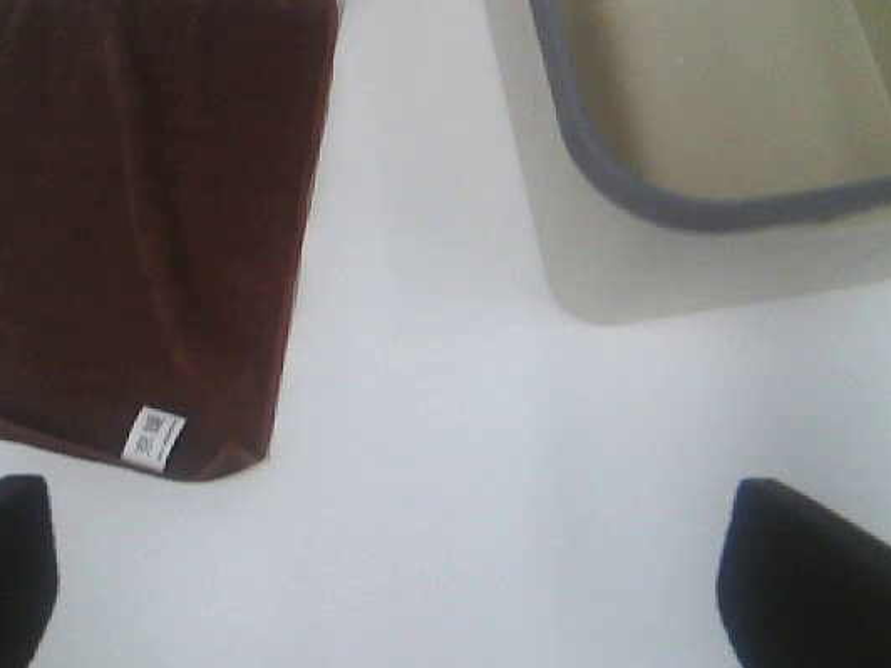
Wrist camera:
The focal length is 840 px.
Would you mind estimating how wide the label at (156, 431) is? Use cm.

2.5

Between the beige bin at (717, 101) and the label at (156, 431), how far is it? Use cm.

38.0

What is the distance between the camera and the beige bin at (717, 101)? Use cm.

50.5

